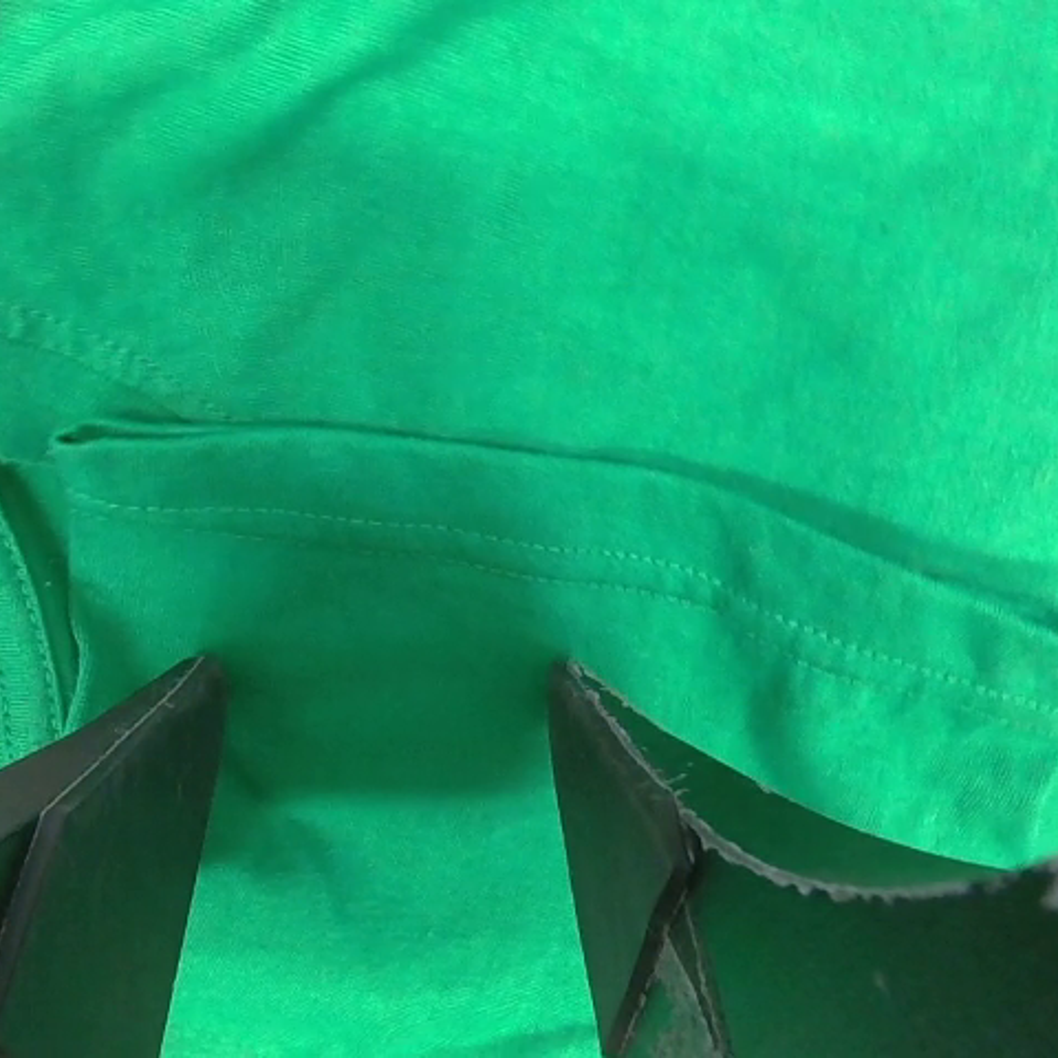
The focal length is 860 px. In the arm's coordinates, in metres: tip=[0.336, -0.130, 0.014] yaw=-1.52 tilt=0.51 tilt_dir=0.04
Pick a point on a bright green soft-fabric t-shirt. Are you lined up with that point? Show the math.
Bright green soft-fabric t-shirt: at (384, 353)
Where the gripper would land: (383, 677)
Error right in the picture ≈ 0.001 m
Error up in the picture ≈ 0.054 m
Picture right, in the arm's axes = (cos(yaw), sin(yaw)) = (cos(-1.52), sin(-1.52)) = (0.051, -0.999)
Picture up, in the arm's axes = (-sin(yaw), cos(yaw)) = (0.999, 0.051)
Move = error right × picture right + error up × picture up = 0.001 × (0.051, -0.999) + 0.054 × (0.999, 0.051) = (0.054, 0.002) m
Target = tip + move = (0.336, -0.130) + (0.054, 0.002) = (0.390, -0.128) m
Distance to move = √(0.054² + 0.002²) = 0.054 m
Lined up (within 0.02 m)? 0.054 ≥ 0.02, so no
